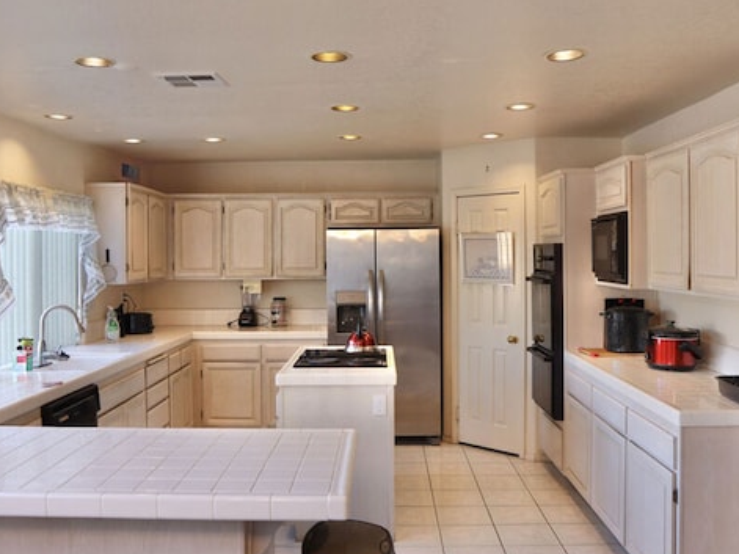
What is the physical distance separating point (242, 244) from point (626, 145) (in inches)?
124

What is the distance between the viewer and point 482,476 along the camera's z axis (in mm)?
4236

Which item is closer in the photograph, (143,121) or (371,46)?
(371,46)

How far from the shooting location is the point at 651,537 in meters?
2.66

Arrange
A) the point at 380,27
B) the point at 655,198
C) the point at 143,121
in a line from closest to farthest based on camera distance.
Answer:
1. the point at 380,27
2. the point at 655,198
3. the point at 143,121

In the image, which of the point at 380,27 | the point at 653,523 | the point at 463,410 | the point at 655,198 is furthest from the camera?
the point at 463,410

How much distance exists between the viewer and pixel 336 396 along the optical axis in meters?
3.19

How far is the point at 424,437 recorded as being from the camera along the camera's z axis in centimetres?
502

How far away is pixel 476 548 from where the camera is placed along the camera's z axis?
322 centimetres

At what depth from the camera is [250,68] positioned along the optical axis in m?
2.73

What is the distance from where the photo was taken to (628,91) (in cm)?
315

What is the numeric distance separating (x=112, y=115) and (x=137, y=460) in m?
2.45

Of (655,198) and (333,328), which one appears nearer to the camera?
(655,198)

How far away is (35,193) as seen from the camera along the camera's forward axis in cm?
374

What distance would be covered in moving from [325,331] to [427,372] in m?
0.91

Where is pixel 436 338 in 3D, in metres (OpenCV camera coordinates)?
(0.54, 0.48, 4.93)

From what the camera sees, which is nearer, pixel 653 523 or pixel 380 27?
pixel 380 27

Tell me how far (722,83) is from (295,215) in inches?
131

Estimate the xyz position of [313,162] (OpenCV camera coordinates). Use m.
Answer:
(-0.52, -1.05, 5.61)

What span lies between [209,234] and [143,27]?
10.5 ft

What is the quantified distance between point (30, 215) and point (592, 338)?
3.57 metres

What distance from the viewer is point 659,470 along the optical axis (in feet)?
8.46

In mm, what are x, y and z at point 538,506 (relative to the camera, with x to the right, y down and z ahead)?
(1011, 1365, 3739)
